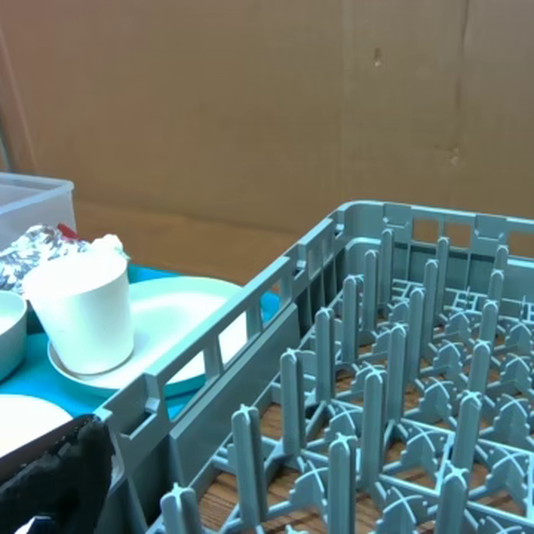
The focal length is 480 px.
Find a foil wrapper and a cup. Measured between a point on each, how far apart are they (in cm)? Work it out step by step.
Foil wrapper: at (45, 244), depth ≈ 46.8 cm
Cup: at (74, 287), depth ≈ 36.7 cm
Difference across the image ≈ 9.2 cm
Depth difference = 46.8 - 36.7 = 10.1 cm
Distance = √(difference across the image² + depth difference²) = √(9.2² + 10.1²) = 13.7 cm
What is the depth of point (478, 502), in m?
0.286
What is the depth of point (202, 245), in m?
0.672
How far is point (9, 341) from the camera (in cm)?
38.8
